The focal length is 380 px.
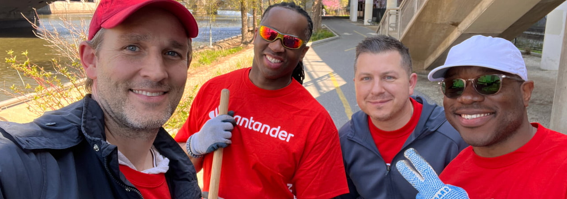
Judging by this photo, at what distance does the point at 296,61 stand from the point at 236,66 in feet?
31.2

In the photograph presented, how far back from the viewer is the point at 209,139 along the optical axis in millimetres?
2262

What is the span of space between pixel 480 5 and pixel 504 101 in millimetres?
7395

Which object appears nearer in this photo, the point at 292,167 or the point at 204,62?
the point at 292,167

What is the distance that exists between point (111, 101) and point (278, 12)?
132 centimetres

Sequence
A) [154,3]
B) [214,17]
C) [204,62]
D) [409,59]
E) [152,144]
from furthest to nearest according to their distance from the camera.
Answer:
[214,17] → [204,62] → [409,59] → [152,144] → [154,3]

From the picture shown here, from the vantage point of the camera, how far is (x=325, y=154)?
90.0 inches

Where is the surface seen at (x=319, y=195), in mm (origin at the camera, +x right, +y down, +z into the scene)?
(217, 577, 2260)

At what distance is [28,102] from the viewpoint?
610cm

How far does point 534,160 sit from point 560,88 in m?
4.87

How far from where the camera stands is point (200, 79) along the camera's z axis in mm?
11008

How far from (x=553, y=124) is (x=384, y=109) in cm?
446

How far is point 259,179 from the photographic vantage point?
2.31 m

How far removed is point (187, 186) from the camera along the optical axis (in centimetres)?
193

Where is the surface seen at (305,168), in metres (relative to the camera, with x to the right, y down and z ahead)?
(0.13, 0.42, 2.28)

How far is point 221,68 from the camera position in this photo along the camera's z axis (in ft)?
43.2

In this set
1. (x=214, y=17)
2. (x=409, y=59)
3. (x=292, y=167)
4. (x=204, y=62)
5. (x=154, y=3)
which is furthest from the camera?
(x=214, y=17)

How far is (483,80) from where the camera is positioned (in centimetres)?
179

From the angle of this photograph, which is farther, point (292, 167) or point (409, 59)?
point (409, 59)

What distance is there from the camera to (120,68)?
1555 millimetres

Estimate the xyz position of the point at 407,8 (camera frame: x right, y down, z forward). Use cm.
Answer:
(351, -259, 1068)

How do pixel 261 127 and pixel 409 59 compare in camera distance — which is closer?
pixel 261 127

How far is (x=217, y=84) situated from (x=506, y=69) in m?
1.76
